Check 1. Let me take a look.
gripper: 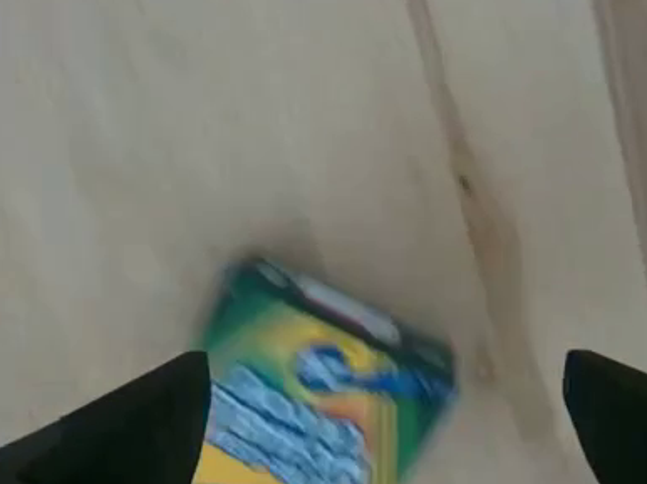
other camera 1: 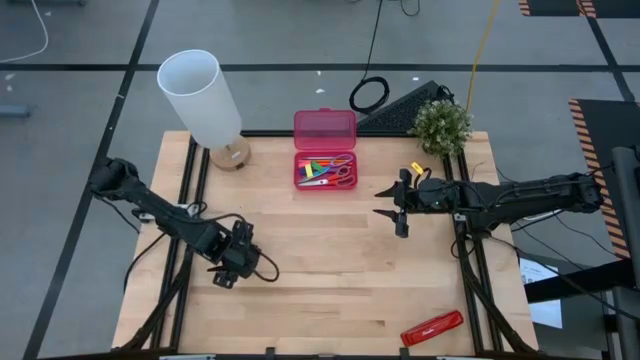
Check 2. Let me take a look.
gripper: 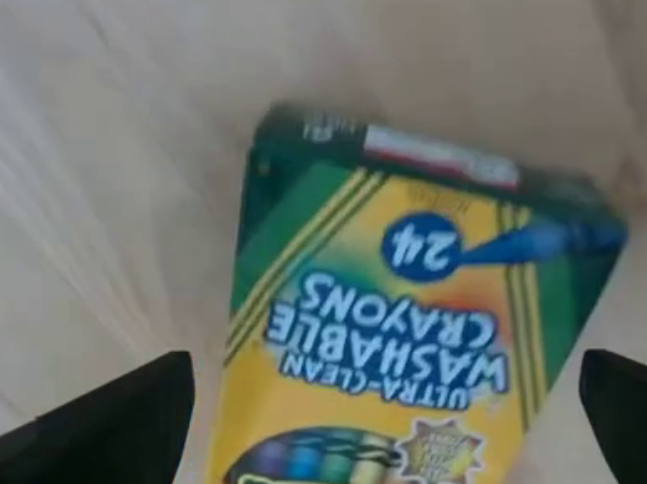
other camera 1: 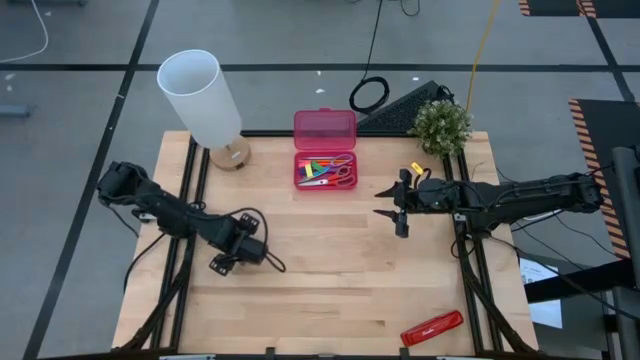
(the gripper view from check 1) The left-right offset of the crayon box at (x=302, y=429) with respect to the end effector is 0.021 m to the left.
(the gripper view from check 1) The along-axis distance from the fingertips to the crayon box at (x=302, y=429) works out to 0.035 m.
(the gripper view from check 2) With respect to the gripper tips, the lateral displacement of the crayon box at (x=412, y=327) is 0.005 m to the right.
